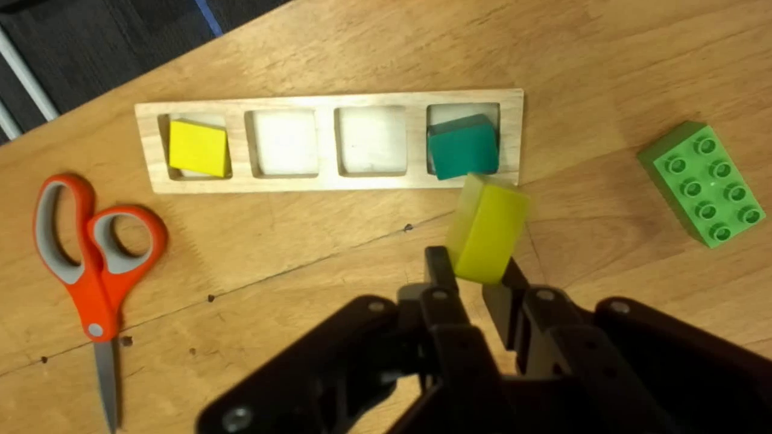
How long does the green studded brick at 705,184 measure from end to end (inches)? Just the number.
Answer: 2.6
Not the pixel distance, the real one: how far is the yellow block at 492,232 from the green studded brick at 705,184 (inches)? Just the number.
Answer: 6.2
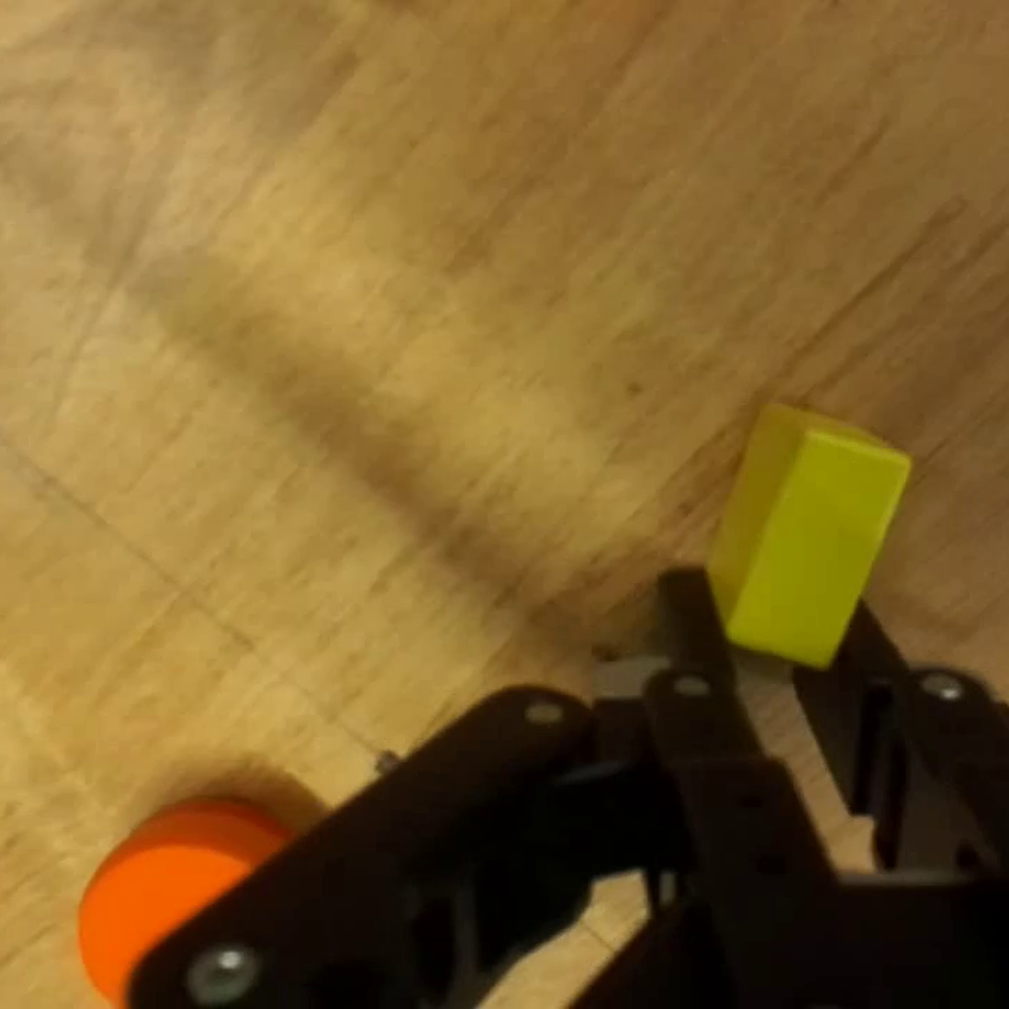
How long does the yellow block at 814,552 measure from end to end (inches)? Just the number.
Answer: 1.4
